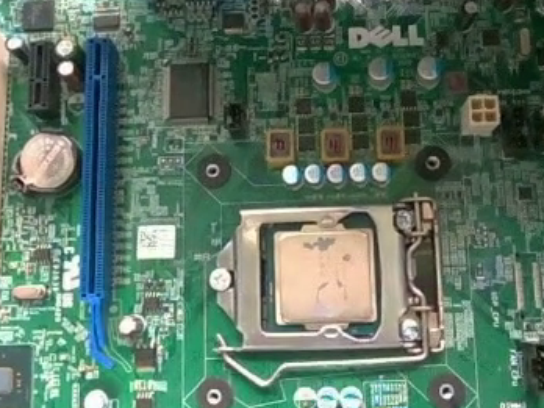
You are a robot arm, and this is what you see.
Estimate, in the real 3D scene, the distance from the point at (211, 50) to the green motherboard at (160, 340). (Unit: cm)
10.2 cm
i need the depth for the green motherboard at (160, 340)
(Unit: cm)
20.6 cm
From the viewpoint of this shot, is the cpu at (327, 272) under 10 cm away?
no
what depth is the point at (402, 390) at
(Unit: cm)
19.6 cm
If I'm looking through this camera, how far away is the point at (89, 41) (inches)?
8.4 in
